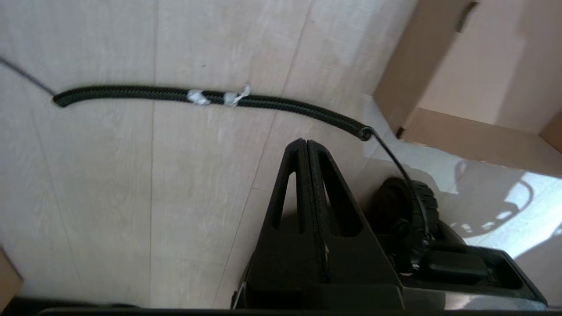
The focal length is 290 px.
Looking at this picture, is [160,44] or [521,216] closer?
[160,44]

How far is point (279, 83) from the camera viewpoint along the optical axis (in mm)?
460

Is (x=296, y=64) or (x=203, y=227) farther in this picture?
(x=203, y=227)

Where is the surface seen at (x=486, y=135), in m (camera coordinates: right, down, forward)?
(0.335, -0.041, 0.459)

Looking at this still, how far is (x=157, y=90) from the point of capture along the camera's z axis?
45.7 centimetres

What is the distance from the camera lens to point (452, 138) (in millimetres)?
419

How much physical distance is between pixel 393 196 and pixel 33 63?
0.639 m

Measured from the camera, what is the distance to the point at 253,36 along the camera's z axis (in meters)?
0.417

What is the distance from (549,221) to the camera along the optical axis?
2.128ft

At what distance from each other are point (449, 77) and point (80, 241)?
0.895 meters

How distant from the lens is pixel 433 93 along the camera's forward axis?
0.461 m

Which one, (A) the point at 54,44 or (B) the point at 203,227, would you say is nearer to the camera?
(A) the point at 54,44

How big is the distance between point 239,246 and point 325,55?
0.508 metres

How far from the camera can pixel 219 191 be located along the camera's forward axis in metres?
0.607

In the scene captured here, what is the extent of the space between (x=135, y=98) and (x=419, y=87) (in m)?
0.425

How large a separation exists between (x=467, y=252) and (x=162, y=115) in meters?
0.537

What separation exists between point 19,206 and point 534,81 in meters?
1.048

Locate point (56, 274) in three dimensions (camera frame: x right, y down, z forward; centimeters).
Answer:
(-65.5, 33.3, 83.4)

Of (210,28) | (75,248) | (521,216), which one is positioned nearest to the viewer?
(210,28)

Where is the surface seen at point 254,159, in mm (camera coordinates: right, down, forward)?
(-49, -2, 556)

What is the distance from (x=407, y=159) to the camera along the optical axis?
0.549 meters

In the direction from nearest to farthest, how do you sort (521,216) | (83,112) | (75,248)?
(83,112) < (521,216) < (75,248)

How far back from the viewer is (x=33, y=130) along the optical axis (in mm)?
522
